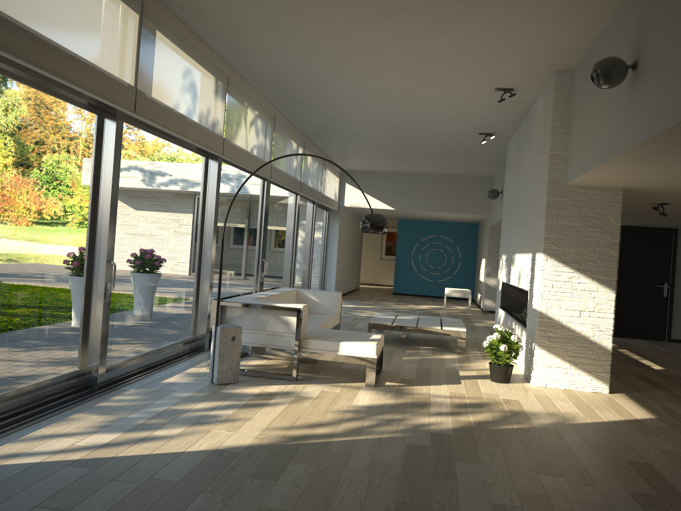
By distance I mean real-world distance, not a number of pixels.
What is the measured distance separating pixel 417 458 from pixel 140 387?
2.32 metres

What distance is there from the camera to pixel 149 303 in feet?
17.2

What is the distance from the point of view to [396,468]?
326 cm

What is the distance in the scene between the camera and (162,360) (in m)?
5.47

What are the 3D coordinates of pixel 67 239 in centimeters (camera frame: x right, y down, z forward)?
(-192, -6, 415)

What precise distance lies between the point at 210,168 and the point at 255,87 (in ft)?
4.55

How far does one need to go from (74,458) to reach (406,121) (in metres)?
6.40

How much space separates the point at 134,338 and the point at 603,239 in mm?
4371

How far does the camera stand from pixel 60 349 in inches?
164

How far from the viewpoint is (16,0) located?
10.4ft

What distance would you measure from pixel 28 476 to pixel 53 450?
36cm

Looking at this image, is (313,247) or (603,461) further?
(313,247)

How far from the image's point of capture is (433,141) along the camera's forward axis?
961 cm

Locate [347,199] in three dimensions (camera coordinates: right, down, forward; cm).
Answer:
(16, -112, 1380)

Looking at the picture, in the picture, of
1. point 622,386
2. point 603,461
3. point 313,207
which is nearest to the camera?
point 603,461

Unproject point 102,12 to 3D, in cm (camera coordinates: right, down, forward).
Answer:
(-160, -158, 395)

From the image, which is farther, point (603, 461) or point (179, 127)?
point (179, 127)

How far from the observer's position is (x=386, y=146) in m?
10.3

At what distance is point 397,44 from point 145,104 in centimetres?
225

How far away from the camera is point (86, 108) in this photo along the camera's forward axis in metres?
4.24

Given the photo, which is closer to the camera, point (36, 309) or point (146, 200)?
point (36, 309)

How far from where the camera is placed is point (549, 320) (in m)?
5.66

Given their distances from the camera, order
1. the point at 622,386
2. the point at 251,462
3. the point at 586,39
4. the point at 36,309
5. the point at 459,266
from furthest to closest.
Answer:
the point at 459,266, the point at 622,386, the point at 586,39, the point at 36,309, the point at 251,462
